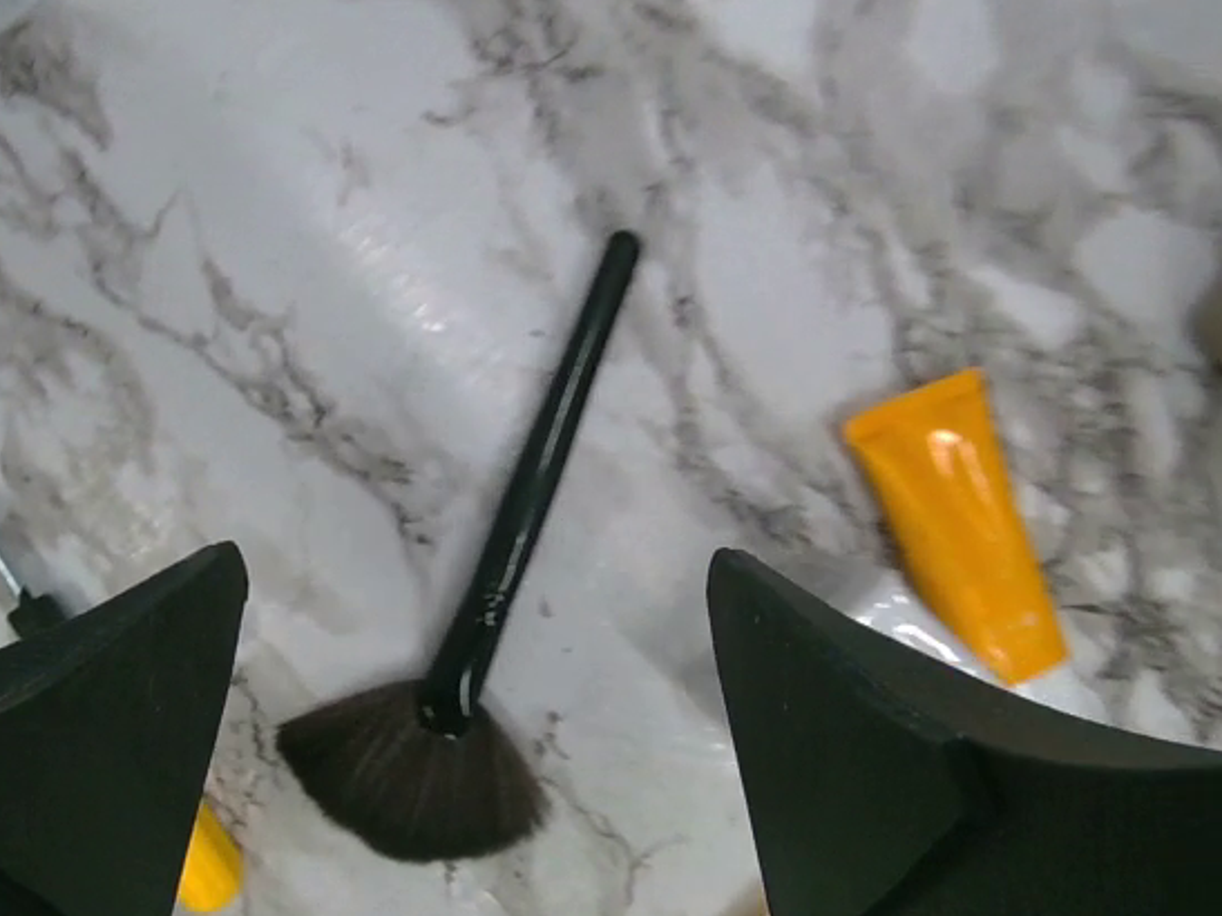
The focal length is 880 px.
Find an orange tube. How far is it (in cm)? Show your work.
Position in the image: (955, 519)
Endpoints: (908, 391), (1021, 682)
Size in pixels = sqrt((1021 - 908)^2 + (682 - 391)^2) = 312 px
Actual size ≈ 9.2 cm
Depth = focal length * actual size / size in pixels = 880 * 9.2 / 312 = 25.9 cm
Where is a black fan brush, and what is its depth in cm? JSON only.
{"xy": [503, 581], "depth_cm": 25.0}
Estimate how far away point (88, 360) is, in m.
0.242
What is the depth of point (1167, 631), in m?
0.282
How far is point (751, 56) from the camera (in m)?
0.257
